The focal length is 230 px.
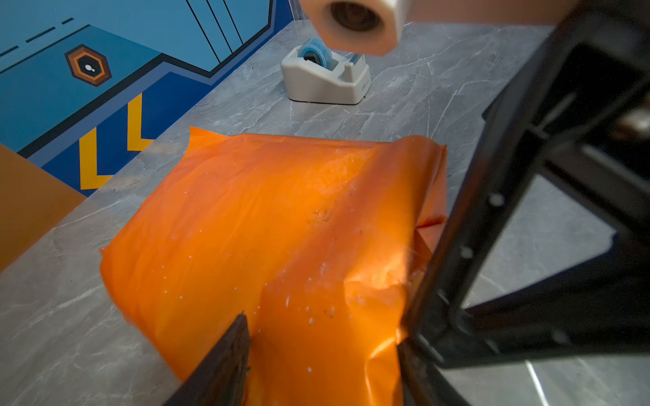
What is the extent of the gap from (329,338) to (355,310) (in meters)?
0.012

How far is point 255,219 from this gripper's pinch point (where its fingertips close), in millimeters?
62

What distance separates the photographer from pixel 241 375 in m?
0.085

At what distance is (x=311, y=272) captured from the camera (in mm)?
96

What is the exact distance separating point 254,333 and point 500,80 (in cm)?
33.6

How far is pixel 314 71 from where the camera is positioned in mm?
293

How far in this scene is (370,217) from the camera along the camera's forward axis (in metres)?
0.099

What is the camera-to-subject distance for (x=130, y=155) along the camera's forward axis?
0.385 metres

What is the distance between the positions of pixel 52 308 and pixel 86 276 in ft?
0.118

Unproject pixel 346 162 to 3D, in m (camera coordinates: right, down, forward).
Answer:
(0.016, -0.020, 0.132)

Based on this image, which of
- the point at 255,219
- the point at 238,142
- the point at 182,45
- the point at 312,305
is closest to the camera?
the point at 312,305

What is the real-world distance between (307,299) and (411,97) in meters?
0.272

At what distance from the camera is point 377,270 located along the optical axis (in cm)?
8.4

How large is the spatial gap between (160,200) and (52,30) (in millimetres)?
324

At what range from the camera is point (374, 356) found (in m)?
0.071

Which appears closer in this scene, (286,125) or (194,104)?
(286,125)

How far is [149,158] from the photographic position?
0.350 m

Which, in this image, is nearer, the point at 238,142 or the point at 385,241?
the point at 385,241

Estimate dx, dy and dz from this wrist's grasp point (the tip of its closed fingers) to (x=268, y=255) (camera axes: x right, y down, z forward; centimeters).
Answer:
(-2.5, -2.4, 1.7)

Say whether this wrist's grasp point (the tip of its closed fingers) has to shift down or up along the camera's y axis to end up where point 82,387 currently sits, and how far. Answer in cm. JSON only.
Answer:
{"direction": "down", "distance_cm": 8.9}

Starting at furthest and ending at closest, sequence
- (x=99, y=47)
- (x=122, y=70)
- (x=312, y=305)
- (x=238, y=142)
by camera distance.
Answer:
(x=122, y=70), (x=99, y=47), (x=238, y=142), (x=312, y=305)

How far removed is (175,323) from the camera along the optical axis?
0.109 meters

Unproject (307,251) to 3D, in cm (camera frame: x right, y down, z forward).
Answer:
(-0.5, 2.3, 10.6)

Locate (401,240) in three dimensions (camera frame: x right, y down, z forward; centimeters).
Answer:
(3.2, 1.5, 8.9)

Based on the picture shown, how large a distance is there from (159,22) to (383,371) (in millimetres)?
517

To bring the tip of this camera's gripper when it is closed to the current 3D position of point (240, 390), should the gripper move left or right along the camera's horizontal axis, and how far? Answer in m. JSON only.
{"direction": "left", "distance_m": 0.029}

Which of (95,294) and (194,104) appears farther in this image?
(194,104)
